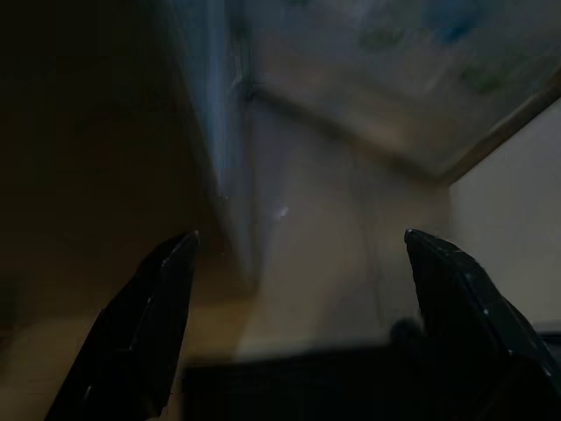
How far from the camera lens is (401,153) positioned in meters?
0.902

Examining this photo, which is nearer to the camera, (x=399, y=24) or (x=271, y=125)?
(x=399, y=24)

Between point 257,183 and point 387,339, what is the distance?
0.461 meters

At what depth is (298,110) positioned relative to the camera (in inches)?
36.14

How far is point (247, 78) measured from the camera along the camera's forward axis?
87.9 cm

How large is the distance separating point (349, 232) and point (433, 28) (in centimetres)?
46.4

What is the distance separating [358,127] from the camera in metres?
0.913

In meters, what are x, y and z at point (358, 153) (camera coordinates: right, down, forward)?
(0.202, -0.147, 0.896)

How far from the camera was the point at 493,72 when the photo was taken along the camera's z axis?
0.512 meters

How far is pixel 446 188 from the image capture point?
873mm

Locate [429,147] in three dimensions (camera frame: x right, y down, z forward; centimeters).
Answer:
(36.0, -15.4, 84.1)

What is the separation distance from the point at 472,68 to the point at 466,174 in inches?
16.81

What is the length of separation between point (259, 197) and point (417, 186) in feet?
1.295

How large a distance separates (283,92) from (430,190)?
0.443 metres

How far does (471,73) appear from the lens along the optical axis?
1.746 feet

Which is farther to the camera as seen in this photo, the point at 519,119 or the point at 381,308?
the point at 381,308

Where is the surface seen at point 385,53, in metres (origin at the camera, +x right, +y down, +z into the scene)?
(0.171, -0.256, 0.564)

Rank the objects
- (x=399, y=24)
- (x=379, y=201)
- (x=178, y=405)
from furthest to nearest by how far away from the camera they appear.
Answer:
(x=379, y=201)
(x=178, y=405)
(x=399, y=24)

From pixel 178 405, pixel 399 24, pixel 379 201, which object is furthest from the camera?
pixel 379 201

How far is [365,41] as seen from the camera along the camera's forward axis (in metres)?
0.556

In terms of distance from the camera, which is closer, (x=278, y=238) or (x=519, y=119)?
(x=519, y=119)

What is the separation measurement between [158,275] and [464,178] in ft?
3.105

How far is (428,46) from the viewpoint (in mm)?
513
